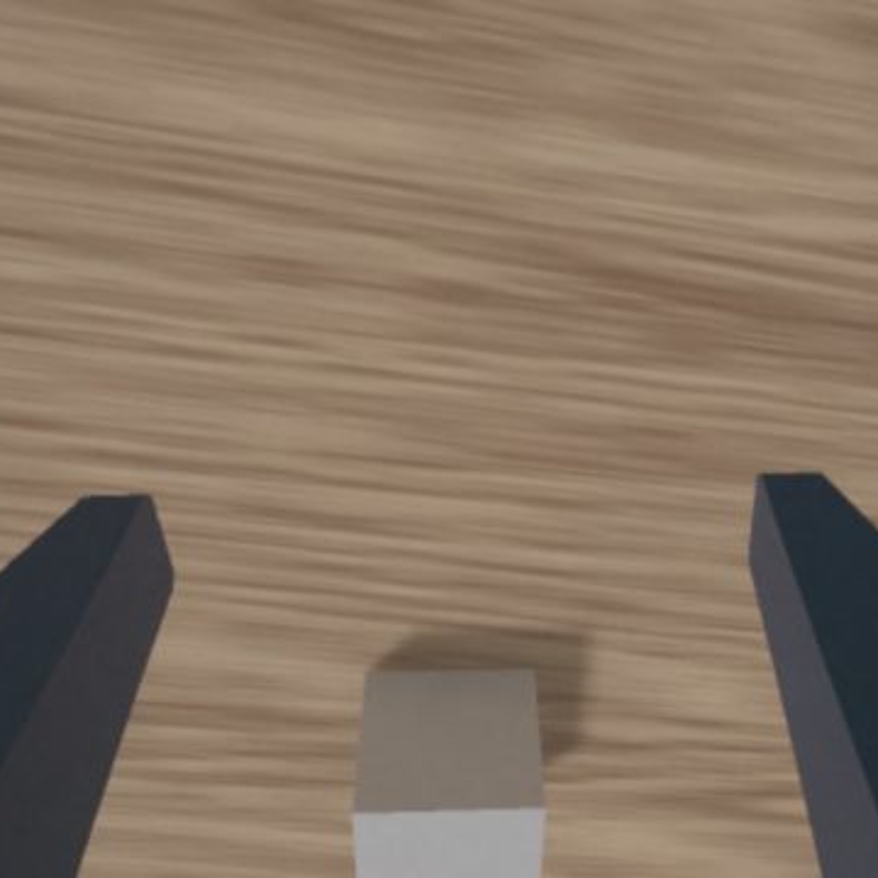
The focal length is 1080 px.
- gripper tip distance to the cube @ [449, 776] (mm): 184
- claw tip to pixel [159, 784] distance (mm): 261
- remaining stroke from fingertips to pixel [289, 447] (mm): 128
